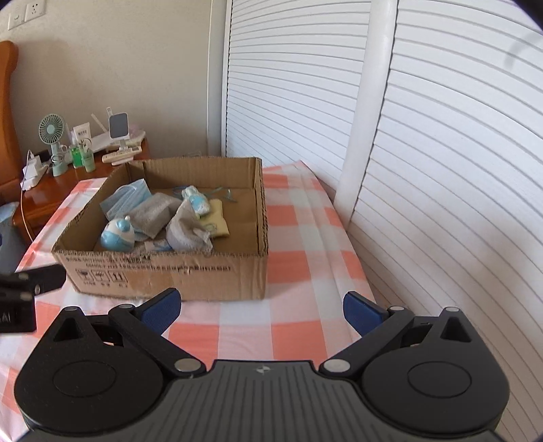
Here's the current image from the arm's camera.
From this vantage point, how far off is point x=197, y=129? About 987 millimetres from the camera.
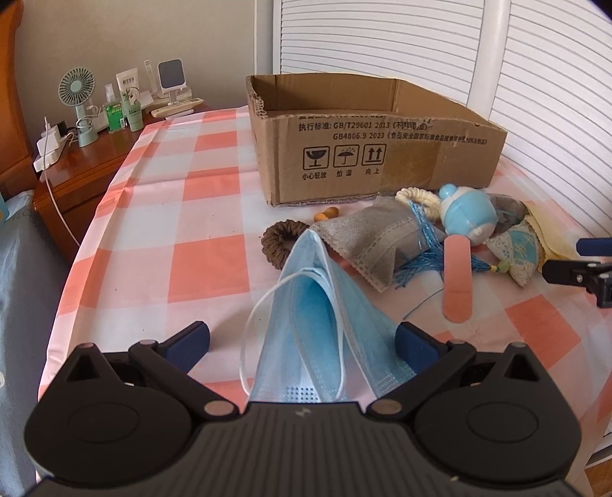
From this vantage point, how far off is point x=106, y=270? About 175 millimetres from the camera.
